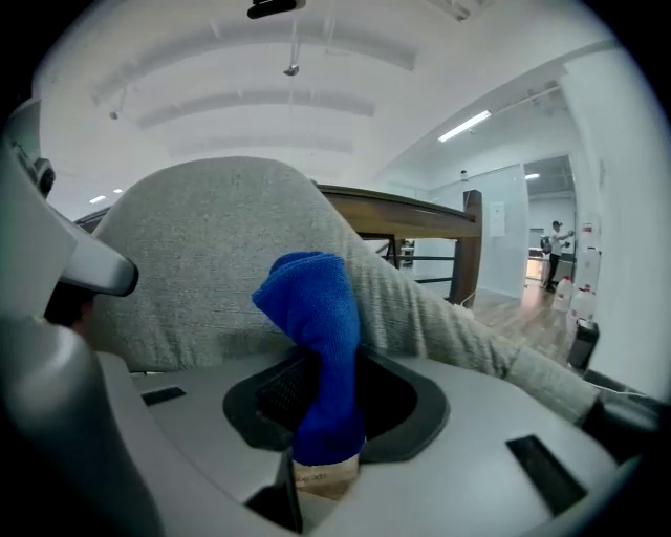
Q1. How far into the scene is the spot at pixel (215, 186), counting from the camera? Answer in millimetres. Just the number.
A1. 135

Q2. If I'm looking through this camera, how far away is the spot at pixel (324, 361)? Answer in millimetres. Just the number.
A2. 83

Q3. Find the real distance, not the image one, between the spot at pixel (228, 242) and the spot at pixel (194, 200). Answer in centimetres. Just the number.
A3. 6.9

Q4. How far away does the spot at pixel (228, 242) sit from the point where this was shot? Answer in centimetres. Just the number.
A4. 13.2

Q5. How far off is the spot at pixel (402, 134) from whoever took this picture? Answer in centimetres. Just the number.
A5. 190.0

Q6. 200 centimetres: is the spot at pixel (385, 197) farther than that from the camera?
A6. No

